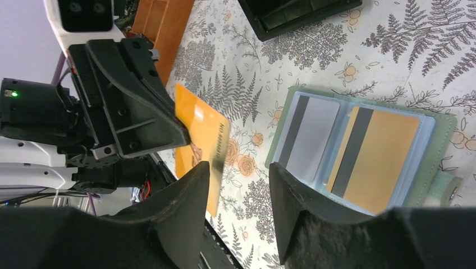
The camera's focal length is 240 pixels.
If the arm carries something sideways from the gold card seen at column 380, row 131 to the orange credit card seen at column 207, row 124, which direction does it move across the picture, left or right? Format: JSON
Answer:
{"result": "left"}
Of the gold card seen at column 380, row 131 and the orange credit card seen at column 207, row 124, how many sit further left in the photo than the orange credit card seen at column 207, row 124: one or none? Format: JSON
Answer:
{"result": "none"}
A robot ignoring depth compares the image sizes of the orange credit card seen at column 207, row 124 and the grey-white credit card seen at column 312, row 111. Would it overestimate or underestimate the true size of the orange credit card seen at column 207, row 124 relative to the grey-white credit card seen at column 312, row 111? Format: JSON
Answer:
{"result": "overestimate"}
